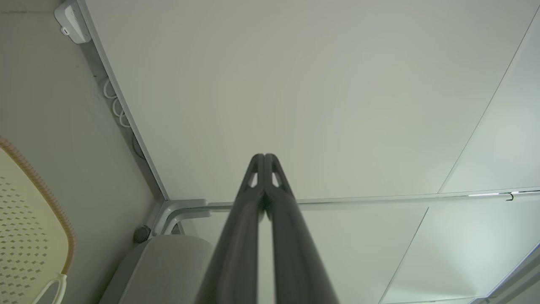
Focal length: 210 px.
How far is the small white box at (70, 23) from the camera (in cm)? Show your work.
Real size ≈ 5.8 cm
Edges: (61, 27), (83, 18)
Size in pixels = √((83 - 61)² + (27 - 18)²) = 24 px
Distance from the camera = focal length · real size / size in pixels = 210 · 5.8 / 24 = 50.8 cm
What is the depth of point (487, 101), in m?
0.642
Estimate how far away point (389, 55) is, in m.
0.569
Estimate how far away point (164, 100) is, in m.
0.636
